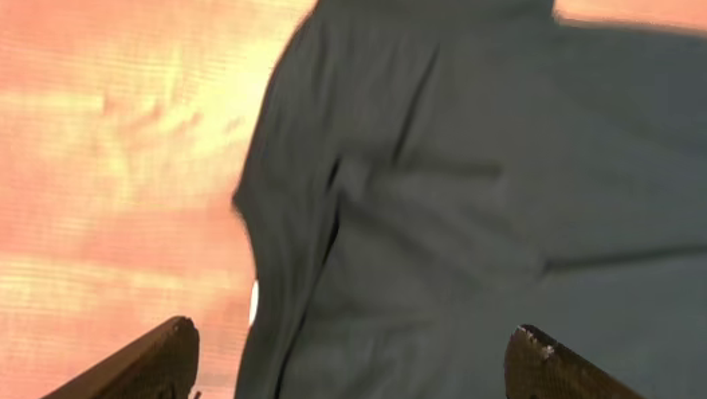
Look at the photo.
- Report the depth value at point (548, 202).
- 35.4 centimeters
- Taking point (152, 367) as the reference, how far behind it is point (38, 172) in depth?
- 23.3 centimeters
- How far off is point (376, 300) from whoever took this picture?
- 33.6 centimeters
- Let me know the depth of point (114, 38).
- 31.7 centimeters
